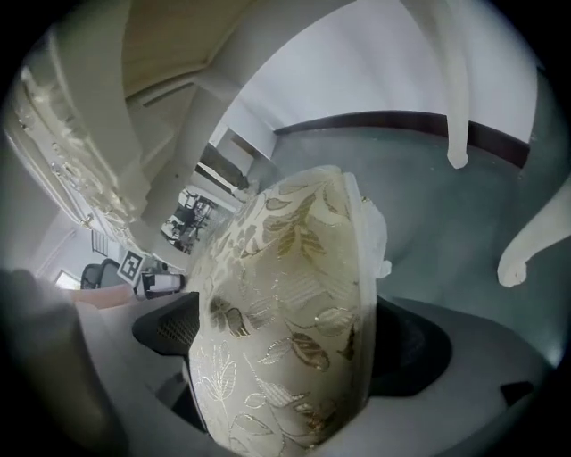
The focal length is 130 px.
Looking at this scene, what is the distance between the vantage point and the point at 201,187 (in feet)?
1.774
